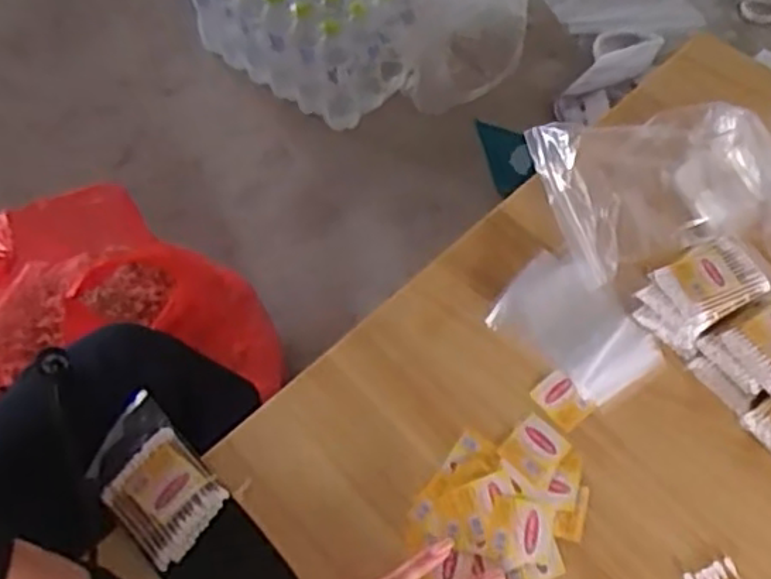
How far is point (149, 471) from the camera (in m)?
0.553
